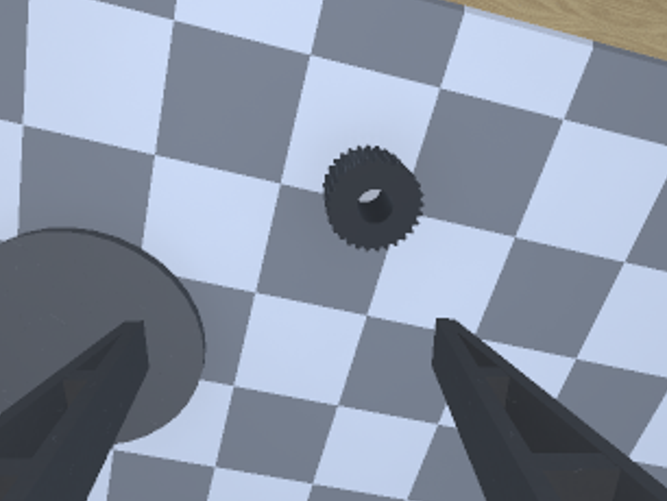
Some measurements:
What distance separates the point at x=127, y=253 from the camera? Answer: The point at x=127, y=253 sits about 0.149 m away.
What depth would a depth sensor at the camera report for the point at x=611, y=367? Answer: Roughly 0.186 m.
Depth reading at the coaster near x=66, y=310? Answer: 0.156 m, roughly.
What is the distance between the camera and the gear near x=378, y=210? Answer: That's 0.142 m.
depth from camera for the point at x=583, y=68 Answer: Approximately 0.140 m.
Say the depth of the point at x=626, y=330. Answer: About 0.180 m from the camera.
distance from camera to the point at x=251, y=242? Answer: 0.155 m or so.
